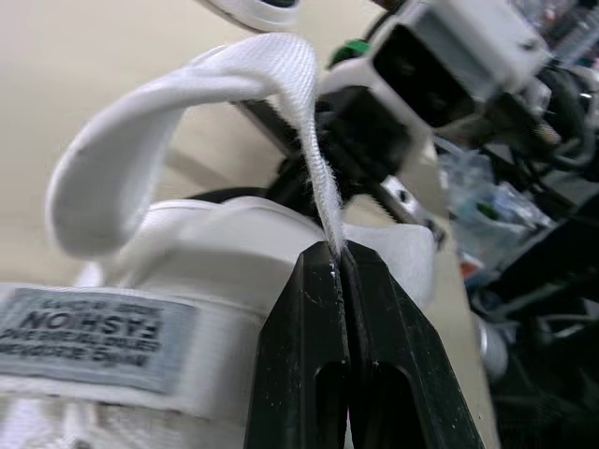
Query: How far does point <105, 306> lie from the point of view of this shot?
Result: Point <105, 306> sits about 75 mm away.
Query: I'd like to know which is nearer the camera: point <211, 386> or point <507, 62>.
Result: Point <211, 386>, I think.
Query: how far point <211, 386> from point <386, 232>
Result: Roughly 86 mm.
Query: Quick one: depth of point <423, 129>?
Result: Roughly 162 mm.
Query: Can you tell me which is farther away, point <61, 377> or point <386, 232>?
Result: My answer is point <386, 232>.
Query: Give the depth of point <519, 58> relative to the camera.
Result: Its depth is about 116 mm.
Query: Any idea how far point <519, 58> is from point <105, 306>?
Result: ~137 mm
